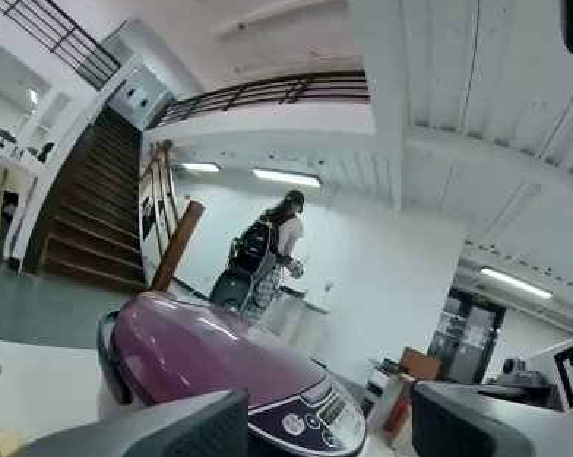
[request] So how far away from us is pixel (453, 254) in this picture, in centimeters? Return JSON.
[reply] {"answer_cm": 224.9}
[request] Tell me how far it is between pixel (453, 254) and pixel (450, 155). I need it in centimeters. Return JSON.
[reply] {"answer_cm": 133.1}
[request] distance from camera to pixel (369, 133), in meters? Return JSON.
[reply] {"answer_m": 1.929}
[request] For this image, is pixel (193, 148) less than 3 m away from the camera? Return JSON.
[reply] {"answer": false}
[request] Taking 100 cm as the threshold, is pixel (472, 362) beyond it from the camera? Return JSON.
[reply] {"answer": true}
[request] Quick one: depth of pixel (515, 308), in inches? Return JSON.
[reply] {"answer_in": 121.5}
